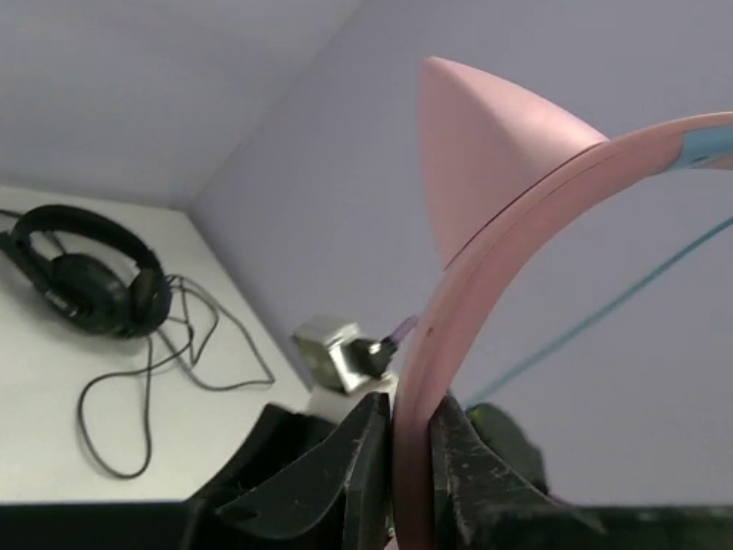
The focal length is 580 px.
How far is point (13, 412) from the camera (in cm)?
50.4
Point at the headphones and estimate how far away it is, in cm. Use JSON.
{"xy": [77, 283], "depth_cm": 57.9}
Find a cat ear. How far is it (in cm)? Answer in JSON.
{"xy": [495, 138], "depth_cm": 13.1}
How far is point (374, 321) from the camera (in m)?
0.841
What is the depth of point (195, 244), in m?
0.884
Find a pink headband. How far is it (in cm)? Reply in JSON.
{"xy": [514, 165], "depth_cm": 12.8}
